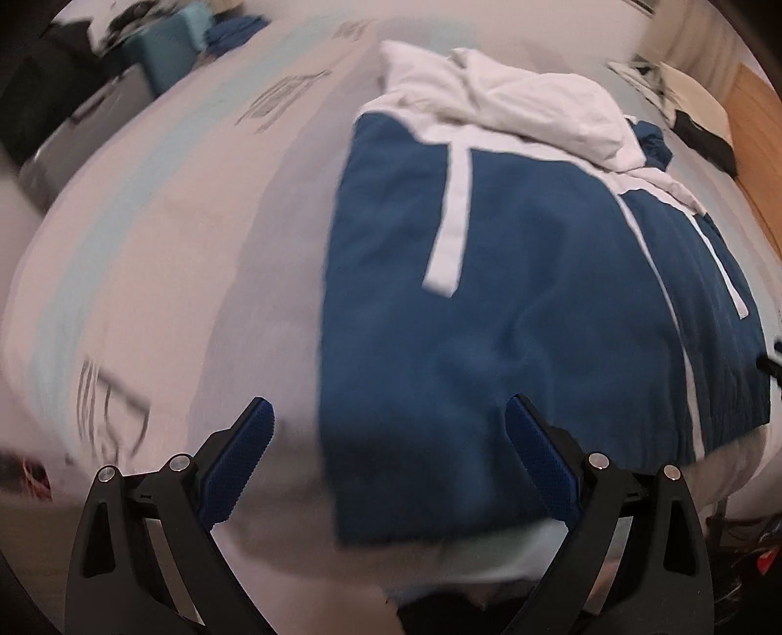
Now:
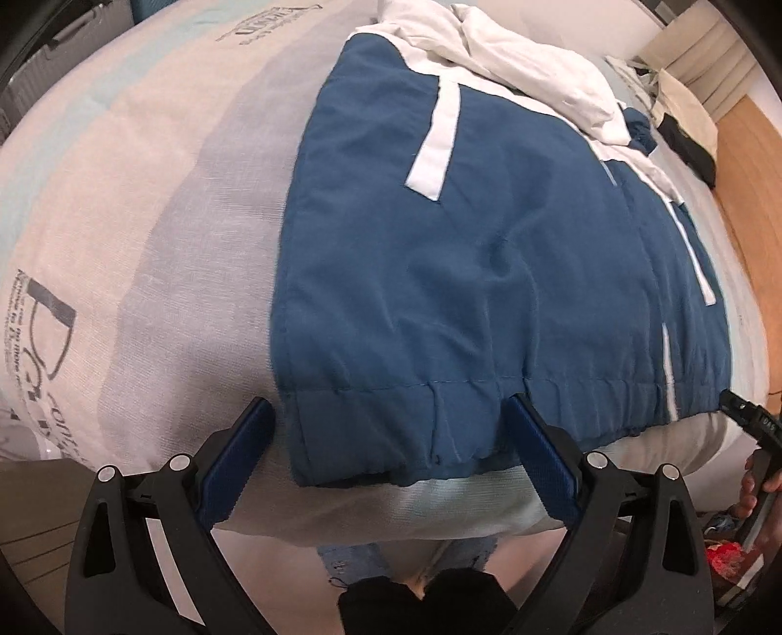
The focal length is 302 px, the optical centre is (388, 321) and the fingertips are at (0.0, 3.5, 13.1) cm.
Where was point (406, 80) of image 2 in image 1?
[416, 164]
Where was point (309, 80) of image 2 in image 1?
[327, 172]
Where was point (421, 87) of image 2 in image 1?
[431, 167]
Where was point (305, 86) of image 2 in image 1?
[324, 181]
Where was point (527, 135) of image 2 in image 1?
[539, 194]
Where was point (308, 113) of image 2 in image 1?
[330, 217]
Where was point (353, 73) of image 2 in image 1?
[365, 168]
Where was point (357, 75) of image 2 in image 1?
[369, 170]
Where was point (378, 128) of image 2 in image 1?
[394, 228]
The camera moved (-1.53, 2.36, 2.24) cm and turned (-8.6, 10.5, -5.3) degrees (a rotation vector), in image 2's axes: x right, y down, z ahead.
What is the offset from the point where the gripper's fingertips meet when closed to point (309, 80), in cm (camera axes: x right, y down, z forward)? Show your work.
Match in image 1: (327, 172)
Lens distortion: too large to triangulate
Depth by eye ≈ 16.7 cm
Right of the camera ≈ -6.0 cm
Down from the camera ≈ -18.2 cm
From the fingertips = (right, down, depth) - fingertips = (-6.0, -18.2, 16.7) - (0.0, 3.5, 13.1) = (-6.0, -21.7, 3.6) cm
Would closing now pinch that exact spot? no
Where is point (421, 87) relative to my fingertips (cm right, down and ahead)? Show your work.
Match in image 1: (431, 167)
Lens distortion: noticeable, but triangulation still works here
Corrected for the turn = (431, 167) rotated by (8.6, -10.5, 5.3) degrees = (394, 110)
Parallax in x = 394 - 421 = -27 px
Pixels from centre = 394 - 388 = 6 px
Depth = (focal length × move right - pixels from centre × move ahead) / parallax = (302 × (-1.53) - 6 × 2.24) / (-27) = (-462.06 - 13.44) / (-27) = -475.5 / (-27) = 17.6 cm
Right of the camera ≈ 2.4 cm
Down from the camera ≈ -17.7 cm
From the fingertips = (right, down, depth) - fingertips = (2.4, -17.7, 17.6) - (0.0, 3.5, 13.1) = (2.4, -21.2, 4.5) cm
Would closing now pinch that exact spot? no
